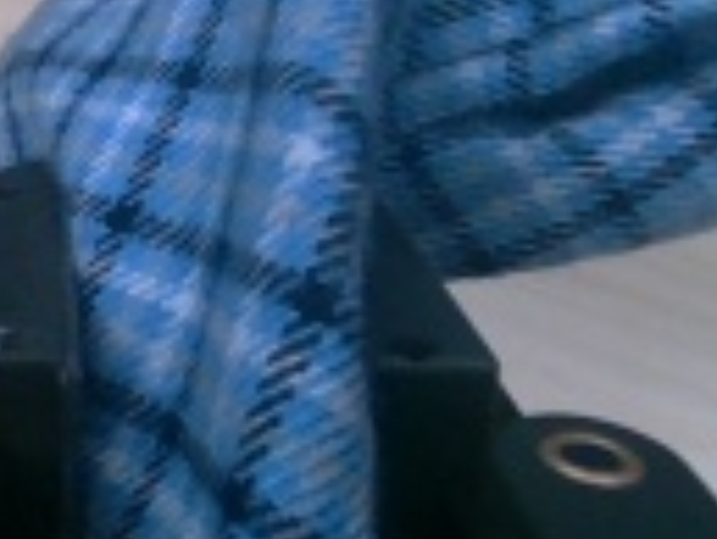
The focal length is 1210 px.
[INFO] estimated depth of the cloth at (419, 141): 4.7 in
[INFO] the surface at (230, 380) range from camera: 2.9 in
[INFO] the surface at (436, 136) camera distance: 4.6 in
